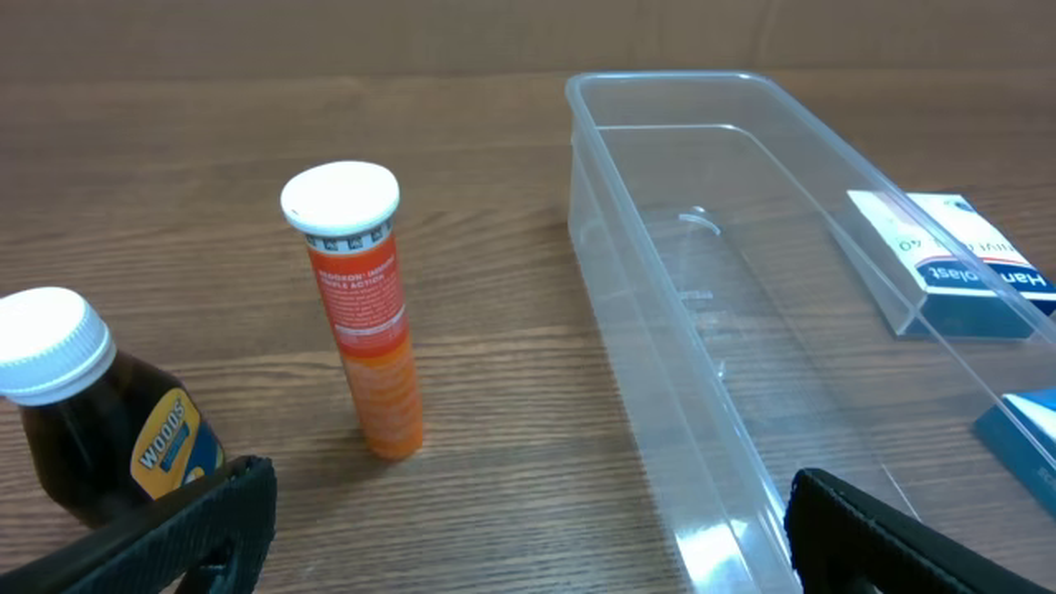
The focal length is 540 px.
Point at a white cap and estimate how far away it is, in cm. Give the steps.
Pixel: (56, 344)
Edge pixels: (57, 287), (57, 400)
Size in pixels = 400 − 287 = 113 px
Real size ≈ 3.3 cm
Depth = focal length × real size / size in pixels = 540 × 3.3 / 113 = 15.8 cm
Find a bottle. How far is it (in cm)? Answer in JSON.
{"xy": [119, 434], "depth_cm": 16.7}
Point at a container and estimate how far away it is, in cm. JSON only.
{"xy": [771, 380], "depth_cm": 28.7}
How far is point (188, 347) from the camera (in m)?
0.28
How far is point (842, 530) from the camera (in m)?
0.08
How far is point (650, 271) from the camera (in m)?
0.20
